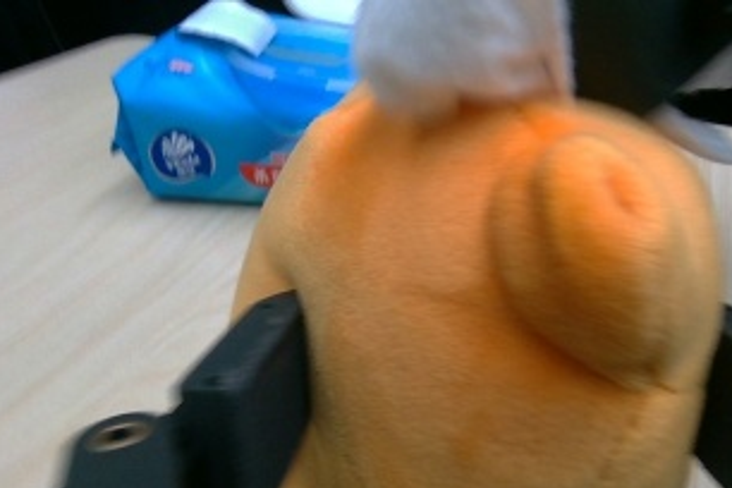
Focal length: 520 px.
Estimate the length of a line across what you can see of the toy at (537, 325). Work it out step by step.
Real size ≈ 6.2 cm
Opposite edges: (307, 325), (718, 325)
Size in the image = 718 - 307 = 411 px
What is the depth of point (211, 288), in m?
0.240
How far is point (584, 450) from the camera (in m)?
0.066
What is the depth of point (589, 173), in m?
0.069
